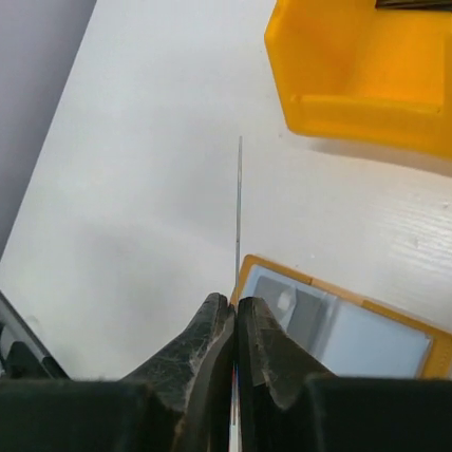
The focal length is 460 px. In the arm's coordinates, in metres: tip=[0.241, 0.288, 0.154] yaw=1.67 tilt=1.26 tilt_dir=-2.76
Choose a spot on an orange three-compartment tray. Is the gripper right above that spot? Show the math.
Orange three-compartment tray: pixel (370, 106)
Spot straight below the gripper: (406, 340)
Gap right in the picture ≈ 0.010 m (measured parallel to the ground, though from here the point appears left of the landing spot)
Gap up in the picture ≈ 0.122 m
Picture right, in the arm's axes = (cos(yaw), sin(yaw)) = (cos(1.67), sin(1.67)) = (-0.099, 0.995)
Picture up, in the arm's axes = (-sin(yaw), cos(yaw)) = (-0.995, -0.099)
Move = gap right * picture right + gap up * picture up = 0.010 * (-0.099, 0.995) + 0.122 * (-0.995, -0.099) = (-0.122, -0.002) m
Target = tip + move = (0.241, 0.288) + (-0.122, -0.002) = (0.119, 0.286) m
Length of the move = sqrt((-0.122)^2 + (-0.002)^2) = 0.122 m
Lined up (within 0.02 m)? 0.122 >= 0.02, so no
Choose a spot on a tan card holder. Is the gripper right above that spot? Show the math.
Tan card holder: pixel (433, 354)
Spot straight below the gripper: (406, 340)
Gap right in the picture ≈ 0.014 m
Gap up in the picture ≈ -0.008 m
Picture right, in the arm's axes = (cos(yaw), sin(yaw)) = (cos(1.67), sin(1.67)) = (-0.099, 0.995)
Picture up, in the arm's axes = (-sin(yaw), cos(yaw)) = (-0.995, -0.099)
Move = gap right * picture right + gap up * picture up = 0.014 * (-0.099, 0.995) + (-0.008) * (-0.995, -0.099) = (0.007, 0.015) m
Target = tip + move = (0.241, 0.288) + (0.007, 0.015) = (0.248, 0.303) m
Length of the move = sqrt(0.007^2 + 0.015^2) = 0.017 m
Lined up (within 0.02 m)? 0.017 < 0.02, so yes
